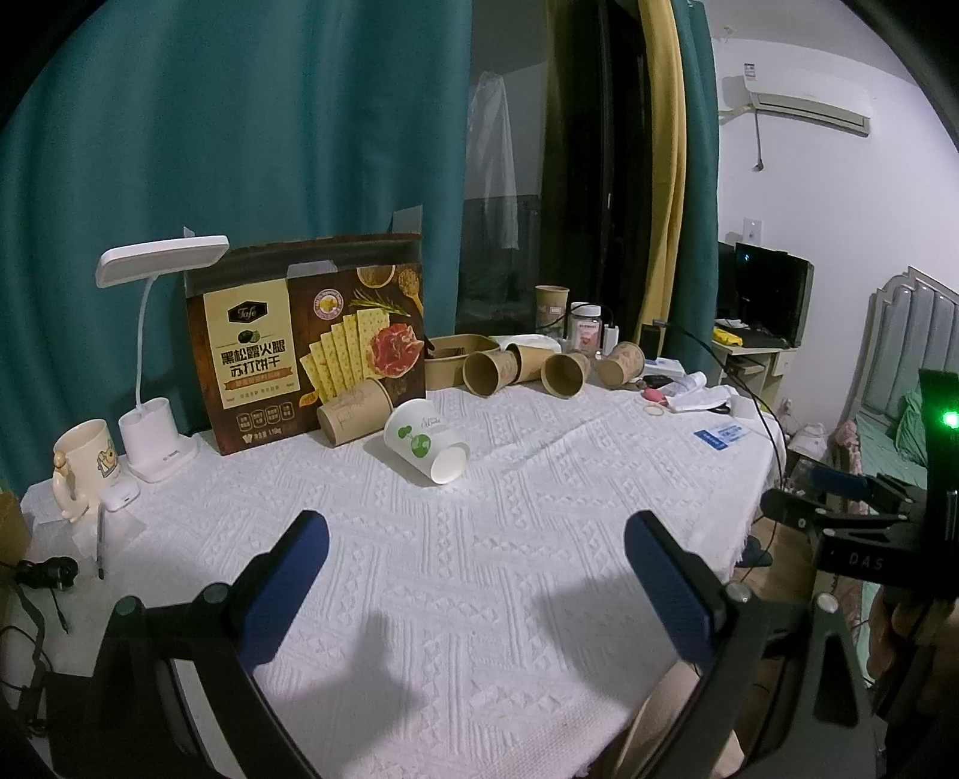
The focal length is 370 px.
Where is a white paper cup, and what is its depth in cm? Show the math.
Position in the image: (414, 434)
Edge pixels: (392, 411), (465, 466)
Apparent size = √((465 − 392)² + (466 − 411)²) = 91 px
Actual size ≈ 10.1 cm
Depth = focal length × actual size ÷ apparent size = 370 × 10.1 ÷ 91 = 41.1 cm
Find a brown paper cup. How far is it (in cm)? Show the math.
Position in the image: (361, 412)
Edge pixels: (344, 393), (367, 434)
Apparent size = √((367 − 344)² + (434 − 393)²) = 47 px
Actual size ≈ 6.0 cm
Depth = focal length × actual size ÷ apparent size = 370 × 6.0 ÷ 47 = 47.2 cm
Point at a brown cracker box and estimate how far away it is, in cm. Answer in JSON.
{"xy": [291, 323], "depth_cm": 41.5}
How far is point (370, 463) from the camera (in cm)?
42.2
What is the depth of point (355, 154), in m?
0.473
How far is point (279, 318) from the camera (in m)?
0.402
